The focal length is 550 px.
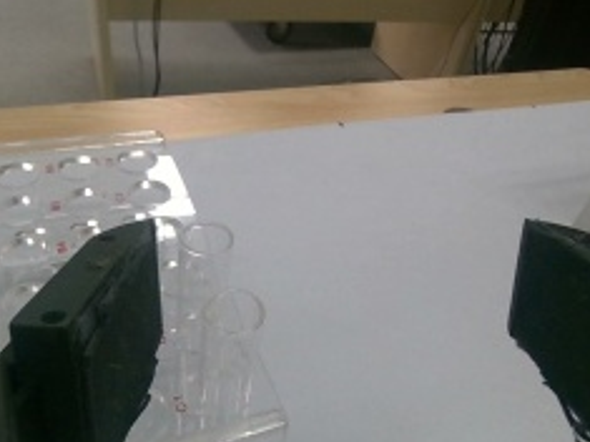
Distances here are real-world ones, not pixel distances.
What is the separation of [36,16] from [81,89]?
0.691m

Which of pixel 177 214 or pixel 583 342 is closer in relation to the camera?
pixel 583 342

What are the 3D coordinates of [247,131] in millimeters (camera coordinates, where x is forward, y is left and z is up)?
(402, 35, 65)

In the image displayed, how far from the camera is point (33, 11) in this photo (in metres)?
2.261

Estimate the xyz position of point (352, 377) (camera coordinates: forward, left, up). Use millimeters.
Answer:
(246, -26, -72)

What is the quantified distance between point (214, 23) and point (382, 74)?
75.8cm

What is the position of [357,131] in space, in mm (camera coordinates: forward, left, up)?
(426, -48, 68)

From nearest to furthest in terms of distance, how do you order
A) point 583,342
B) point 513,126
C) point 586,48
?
point 583,342
point 513,126
point 586,48

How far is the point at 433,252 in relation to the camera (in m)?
0.326

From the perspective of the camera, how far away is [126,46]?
2.017 metres

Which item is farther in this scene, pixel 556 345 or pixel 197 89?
pixel 197 89

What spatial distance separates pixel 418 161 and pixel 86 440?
1.189ft

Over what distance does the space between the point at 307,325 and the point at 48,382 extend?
0.207 meters

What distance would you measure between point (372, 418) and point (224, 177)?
18.5 centimetres

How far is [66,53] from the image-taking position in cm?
199.5

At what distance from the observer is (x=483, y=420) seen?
240 millimetres

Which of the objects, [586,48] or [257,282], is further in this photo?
[586,48]

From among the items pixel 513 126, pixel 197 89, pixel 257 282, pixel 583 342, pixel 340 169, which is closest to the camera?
pixel 583 342

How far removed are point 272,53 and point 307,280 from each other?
2.019m

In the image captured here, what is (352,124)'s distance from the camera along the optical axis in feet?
1.417

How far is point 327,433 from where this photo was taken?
22.3cm

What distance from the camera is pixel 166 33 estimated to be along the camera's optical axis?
2.206m

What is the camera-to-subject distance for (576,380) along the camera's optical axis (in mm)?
86
